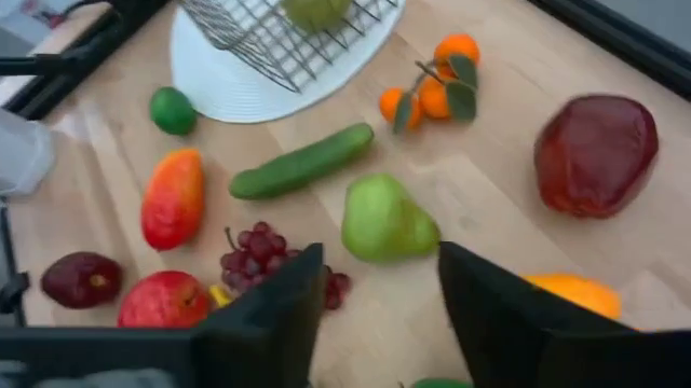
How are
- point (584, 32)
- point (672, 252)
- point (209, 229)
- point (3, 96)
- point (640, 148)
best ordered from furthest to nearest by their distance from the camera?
point (3, 96) → point (209, 229) → point (584, 32) → point (672, 252) → point (640, 148)

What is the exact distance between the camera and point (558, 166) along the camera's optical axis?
25.1 centimetres

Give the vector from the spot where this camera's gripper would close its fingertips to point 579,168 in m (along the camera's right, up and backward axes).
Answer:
(0.151, 0.038, -0.131)

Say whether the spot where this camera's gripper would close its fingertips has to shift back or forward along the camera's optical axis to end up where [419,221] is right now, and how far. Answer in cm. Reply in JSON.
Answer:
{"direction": "forward", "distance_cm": 18.2}

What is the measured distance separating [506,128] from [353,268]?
197 millimetres

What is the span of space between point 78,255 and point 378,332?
0.351m

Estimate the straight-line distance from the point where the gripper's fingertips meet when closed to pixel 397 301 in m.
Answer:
0.222

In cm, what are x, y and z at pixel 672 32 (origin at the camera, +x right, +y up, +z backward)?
(27.2, 13.7, -29.0)

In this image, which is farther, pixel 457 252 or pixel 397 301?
pixel 397 301

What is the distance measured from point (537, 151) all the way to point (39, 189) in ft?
2.244

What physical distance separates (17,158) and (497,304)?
67.4cm

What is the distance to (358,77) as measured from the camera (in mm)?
400

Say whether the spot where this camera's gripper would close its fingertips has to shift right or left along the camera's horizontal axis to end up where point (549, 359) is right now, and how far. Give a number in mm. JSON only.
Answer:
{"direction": "right", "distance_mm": 23}

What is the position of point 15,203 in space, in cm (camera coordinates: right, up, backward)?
(-52.6, -1.1, -54.9)

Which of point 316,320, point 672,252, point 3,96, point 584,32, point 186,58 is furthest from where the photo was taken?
point 3,96

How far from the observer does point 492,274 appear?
80 millimetres

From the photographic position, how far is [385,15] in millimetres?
411

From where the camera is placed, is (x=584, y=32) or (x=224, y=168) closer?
(x=584, y=32)

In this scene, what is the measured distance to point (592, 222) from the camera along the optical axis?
0.281 meters

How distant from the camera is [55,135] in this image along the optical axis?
566 millimetres

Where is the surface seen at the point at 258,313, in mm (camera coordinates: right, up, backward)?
(-16, -21, -63)

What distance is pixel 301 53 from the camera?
17.14 inches

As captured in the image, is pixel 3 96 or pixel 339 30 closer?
pixel 339 30

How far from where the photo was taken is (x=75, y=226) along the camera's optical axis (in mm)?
486

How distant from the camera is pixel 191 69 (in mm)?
494

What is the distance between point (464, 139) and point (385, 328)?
0.192 meters

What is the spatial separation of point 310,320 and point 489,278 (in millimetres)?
43
